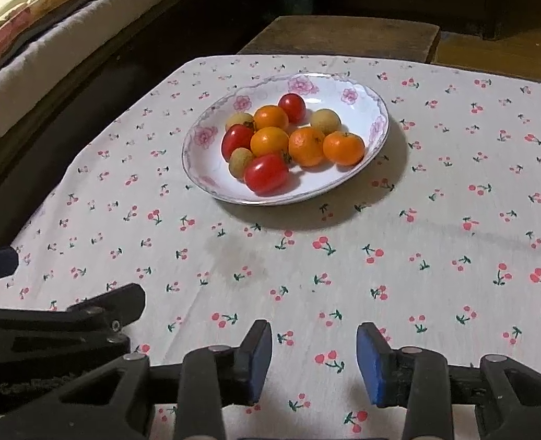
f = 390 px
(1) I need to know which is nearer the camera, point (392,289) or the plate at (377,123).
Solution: point (392,289)
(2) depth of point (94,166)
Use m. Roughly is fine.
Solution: 0.42 meters
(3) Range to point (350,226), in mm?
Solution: 289 millimeters
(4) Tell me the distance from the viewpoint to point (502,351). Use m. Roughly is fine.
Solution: 0.20 meters
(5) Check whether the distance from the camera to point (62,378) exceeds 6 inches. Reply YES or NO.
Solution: NO
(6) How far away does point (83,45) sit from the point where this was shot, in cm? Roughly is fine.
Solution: 45 centimeters
